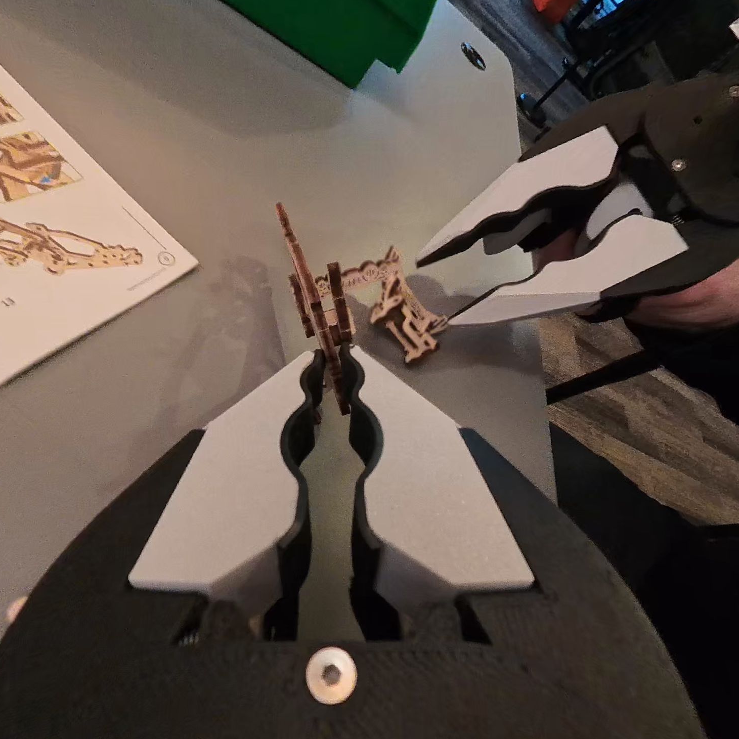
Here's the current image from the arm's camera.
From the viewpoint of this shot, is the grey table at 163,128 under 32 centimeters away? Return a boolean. True
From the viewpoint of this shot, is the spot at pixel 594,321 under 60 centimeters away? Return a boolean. True
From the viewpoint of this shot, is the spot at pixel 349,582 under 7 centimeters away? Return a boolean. False
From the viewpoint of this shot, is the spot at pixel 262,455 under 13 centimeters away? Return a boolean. True
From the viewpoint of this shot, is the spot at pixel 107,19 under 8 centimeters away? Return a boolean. False
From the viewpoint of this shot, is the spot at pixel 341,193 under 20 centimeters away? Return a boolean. False
